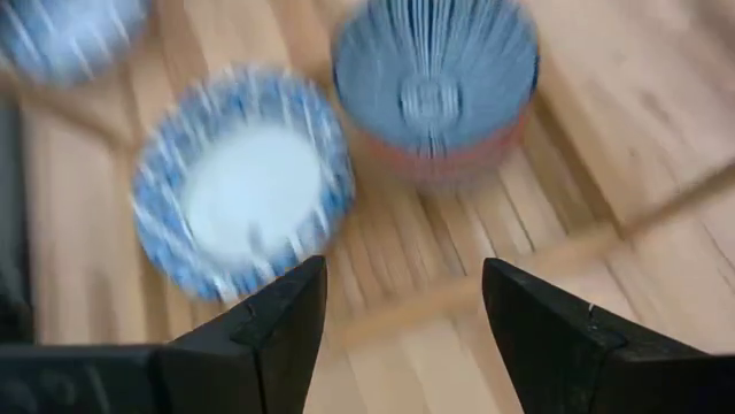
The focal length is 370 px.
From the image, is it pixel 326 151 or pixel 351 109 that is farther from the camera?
pixel 326 151

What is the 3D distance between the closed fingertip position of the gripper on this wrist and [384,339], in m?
0.178

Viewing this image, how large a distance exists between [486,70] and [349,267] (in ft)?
0.581

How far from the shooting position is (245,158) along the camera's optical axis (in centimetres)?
32.2

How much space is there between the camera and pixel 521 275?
90 mm

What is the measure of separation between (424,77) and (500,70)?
5.9 cm

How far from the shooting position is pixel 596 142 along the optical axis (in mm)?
290

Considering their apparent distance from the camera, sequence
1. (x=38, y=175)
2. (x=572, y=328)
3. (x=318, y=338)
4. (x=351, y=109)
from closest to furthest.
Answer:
(x=572, y=328), (x=318, y=338), (x=351, y=109), (x=38, y=175)

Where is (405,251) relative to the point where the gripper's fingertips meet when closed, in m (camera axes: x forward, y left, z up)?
(0.191, -0.015, -0.015)

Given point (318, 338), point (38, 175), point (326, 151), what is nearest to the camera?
point (318, 338)

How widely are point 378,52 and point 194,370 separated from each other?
0.826 feet

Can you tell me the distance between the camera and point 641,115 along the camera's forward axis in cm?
29.8

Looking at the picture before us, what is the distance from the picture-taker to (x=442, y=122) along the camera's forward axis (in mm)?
279

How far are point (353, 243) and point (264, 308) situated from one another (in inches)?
9.36

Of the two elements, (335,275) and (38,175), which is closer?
(335,275)

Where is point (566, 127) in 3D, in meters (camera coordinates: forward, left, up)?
(0.296, -0.153, 0.065)

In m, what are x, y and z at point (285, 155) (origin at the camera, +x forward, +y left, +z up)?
(0.318, 0.076, 0.045)

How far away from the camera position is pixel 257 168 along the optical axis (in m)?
0.320

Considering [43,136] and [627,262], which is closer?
[627,262]

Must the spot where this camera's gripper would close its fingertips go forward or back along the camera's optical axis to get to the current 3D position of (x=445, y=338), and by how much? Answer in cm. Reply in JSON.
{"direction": "forward", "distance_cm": 15.5}

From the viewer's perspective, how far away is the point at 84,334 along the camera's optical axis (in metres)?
0.331

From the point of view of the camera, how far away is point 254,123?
0.315 metres

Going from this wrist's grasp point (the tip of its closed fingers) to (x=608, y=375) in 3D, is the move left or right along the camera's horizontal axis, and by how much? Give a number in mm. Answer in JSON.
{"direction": "right", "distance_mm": 26}

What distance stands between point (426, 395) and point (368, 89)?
21.3 cm

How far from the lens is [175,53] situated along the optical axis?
16.98 inches

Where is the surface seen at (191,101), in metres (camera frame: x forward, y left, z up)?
(0.297, 0.147, 0.086)

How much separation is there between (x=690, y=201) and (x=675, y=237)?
2.9cm
